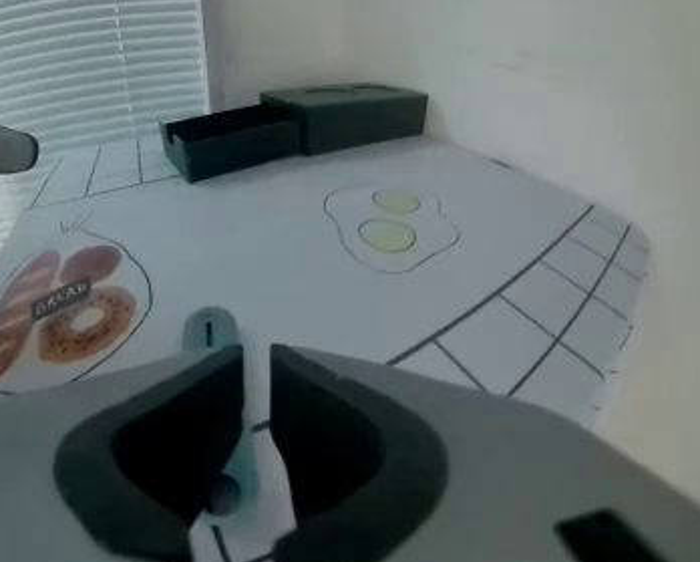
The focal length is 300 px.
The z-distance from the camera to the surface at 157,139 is 0.388 m.
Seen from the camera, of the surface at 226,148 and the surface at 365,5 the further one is the surface at 365,5.
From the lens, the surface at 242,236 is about 0.232 m away.
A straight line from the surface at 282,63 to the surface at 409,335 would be 0.552 m long.
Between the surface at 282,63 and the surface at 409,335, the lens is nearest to the surface at 409,335.
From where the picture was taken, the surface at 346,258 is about 0.226 m away.
